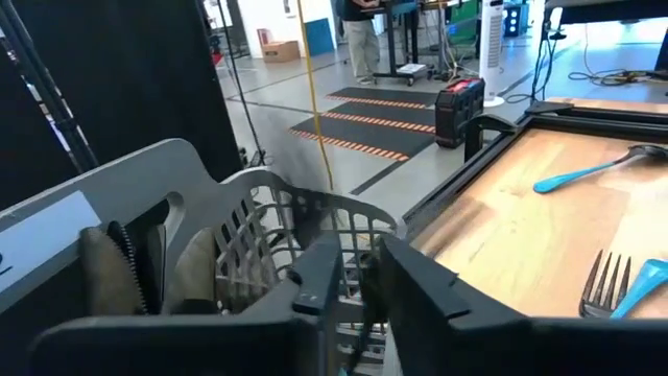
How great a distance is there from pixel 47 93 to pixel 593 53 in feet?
14.815

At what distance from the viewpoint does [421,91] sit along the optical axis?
3.604 m

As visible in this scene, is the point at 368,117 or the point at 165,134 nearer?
the point at 165,134

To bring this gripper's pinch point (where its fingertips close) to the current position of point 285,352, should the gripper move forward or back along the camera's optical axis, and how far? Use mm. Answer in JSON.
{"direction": "back", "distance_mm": 74}

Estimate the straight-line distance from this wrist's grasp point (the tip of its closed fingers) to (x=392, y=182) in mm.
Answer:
2006

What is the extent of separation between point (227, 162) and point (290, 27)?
15.413ft

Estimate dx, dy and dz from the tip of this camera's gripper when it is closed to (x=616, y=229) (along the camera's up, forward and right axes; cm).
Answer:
(-1.9, 22.4, 26.8)

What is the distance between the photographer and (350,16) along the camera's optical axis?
11.841 ft

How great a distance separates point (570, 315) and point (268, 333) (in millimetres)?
304

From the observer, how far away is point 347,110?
3438 millimetres

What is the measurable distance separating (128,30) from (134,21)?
34mm

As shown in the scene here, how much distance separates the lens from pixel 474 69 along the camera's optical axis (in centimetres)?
369.7

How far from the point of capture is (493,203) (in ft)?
1.318

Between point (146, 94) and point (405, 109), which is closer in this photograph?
point (146, 94)

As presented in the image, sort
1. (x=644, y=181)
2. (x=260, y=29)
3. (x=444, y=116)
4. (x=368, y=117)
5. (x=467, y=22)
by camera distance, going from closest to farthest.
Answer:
(x=644, y=181) → (x=444, y=116) → (x=368, y=117) → (x=467, y=22) → (x=260, y=29)

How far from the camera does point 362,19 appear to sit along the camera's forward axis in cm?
360.1

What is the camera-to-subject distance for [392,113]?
10.357ft

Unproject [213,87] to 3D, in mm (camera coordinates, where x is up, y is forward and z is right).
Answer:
(376, 1216, -445)

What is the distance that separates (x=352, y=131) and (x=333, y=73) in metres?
2.284

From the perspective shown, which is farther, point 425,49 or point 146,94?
point 425,49

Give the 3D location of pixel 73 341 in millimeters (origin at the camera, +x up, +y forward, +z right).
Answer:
(-16, 35, -28)

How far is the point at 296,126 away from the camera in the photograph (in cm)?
324.5

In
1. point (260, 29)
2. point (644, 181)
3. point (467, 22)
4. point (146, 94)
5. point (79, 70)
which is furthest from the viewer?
point (260, 29)

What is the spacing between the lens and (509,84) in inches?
126.95

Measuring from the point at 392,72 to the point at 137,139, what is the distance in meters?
3.420

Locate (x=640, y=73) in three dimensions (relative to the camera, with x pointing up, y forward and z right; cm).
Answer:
(100.0, 284.6, 257.9)

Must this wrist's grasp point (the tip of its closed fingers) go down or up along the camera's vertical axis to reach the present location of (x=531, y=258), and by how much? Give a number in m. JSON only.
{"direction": "down", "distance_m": 0.044}
